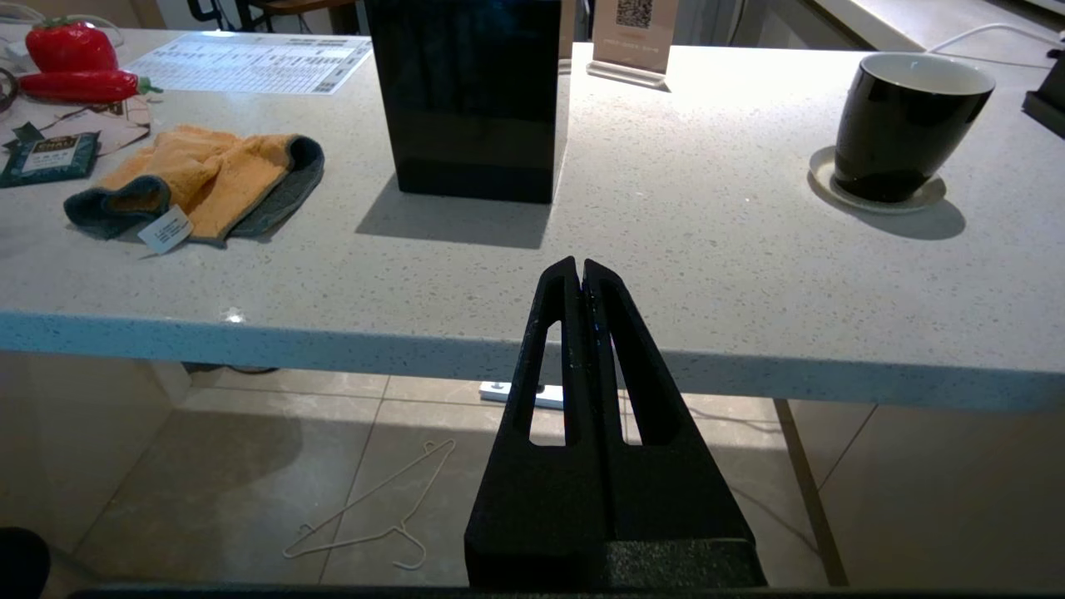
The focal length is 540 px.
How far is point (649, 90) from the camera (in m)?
0.630
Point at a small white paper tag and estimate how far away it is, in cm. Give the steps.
Pixel: (165, 229)
Edge pixels: (147, 246), (186, 217)
Apparent span = sqrt((186 - 147)^2 + (246 - 217)^2) = 49 px
Real span ≈ 3.0 cm
Depth = focal length * real span / apparent span = 540 * 3.0 / 49 = 33.1 cm
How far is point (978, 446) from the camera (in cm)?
67.5
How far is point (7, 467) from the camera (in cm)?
100.5
